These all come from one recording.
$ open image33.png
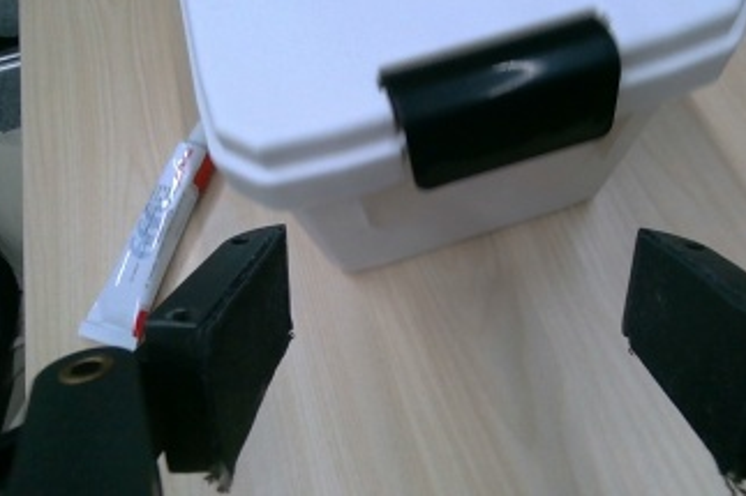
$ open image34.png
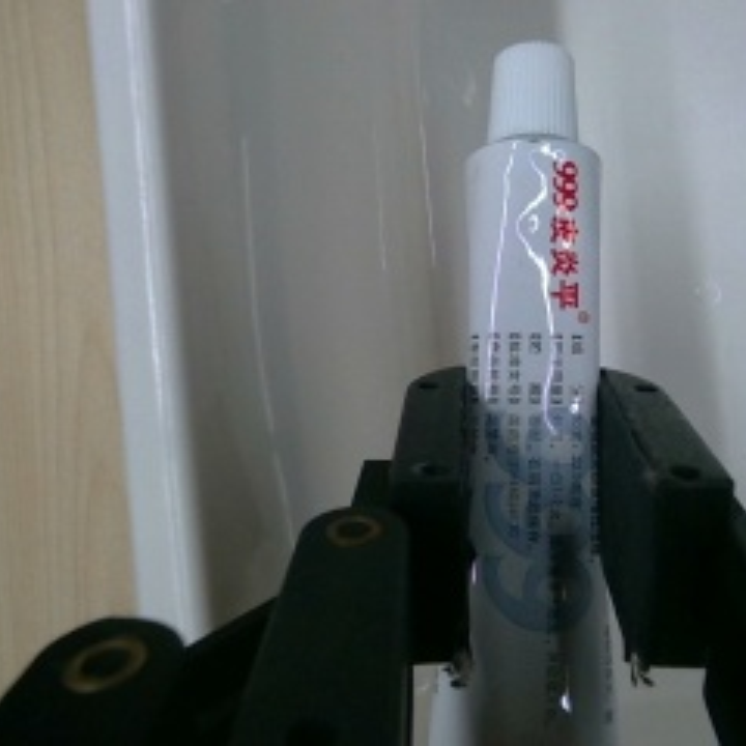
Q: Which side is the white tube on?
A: Right.
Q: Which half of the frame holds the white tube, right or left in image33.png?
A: Left.
